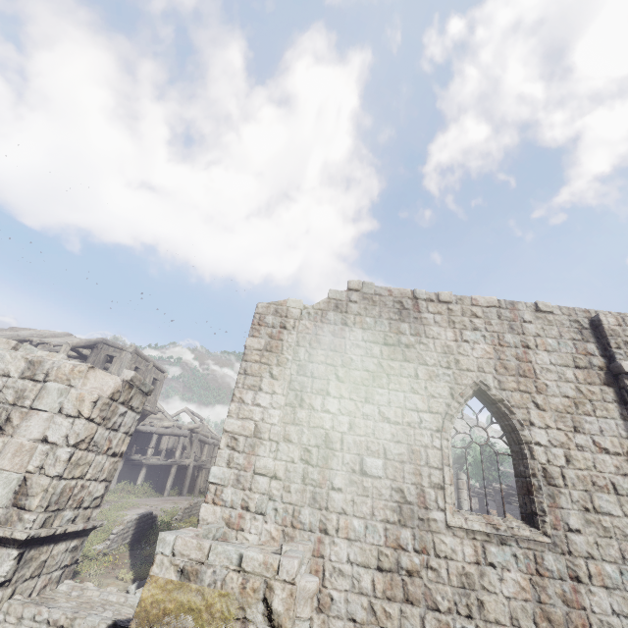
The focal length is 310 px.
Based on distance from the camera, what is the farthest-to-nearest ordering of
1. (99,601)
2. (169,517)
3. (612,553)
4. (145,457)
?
(145,457) > (169,517) > (99,601) > (612,553)

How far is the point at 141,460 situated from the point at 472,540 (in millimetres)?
26128

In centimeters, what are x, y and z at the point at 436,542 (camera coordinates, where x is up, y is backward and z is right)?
(-477, -657, 256)

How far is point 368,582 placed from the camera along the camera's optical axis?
6258 mm

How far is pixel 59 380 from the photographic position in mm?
7746

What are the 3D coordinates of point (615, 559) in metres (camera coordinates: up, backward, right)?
(-4.93, -6.30, 6.05)

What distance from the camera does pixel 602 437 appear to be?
7441 millimetres

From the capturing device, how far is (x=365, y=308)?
9398mm

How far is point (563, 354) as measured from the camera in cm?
848

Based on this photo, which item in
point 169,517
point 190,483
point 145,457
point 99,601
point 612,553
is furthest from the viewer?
point 190,483

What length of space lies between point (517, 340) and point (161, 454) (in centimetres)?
2656

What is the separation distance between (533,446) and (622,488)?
186cm

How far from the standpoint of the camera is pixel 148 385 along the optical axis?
32.5 feet

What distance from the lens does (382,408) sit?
26.0 ft

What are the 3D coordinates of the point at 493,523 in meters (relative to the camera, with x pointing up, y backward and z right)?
(-4.49, -6.73, 3.84)

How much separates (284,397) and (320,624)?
4319 millimetres

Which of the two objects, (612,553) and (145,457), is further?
(145,457)

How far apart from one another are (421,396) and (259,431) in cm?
415

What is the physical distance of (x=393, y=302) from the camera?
9516 millimetres

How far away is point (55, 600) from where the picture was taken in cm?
682

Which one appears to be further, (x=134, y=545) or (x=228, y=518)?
(x=134, y=545)

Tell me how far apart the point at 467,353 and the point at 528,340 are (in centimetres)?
179

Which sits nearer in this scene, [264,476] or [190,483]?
[264,476]
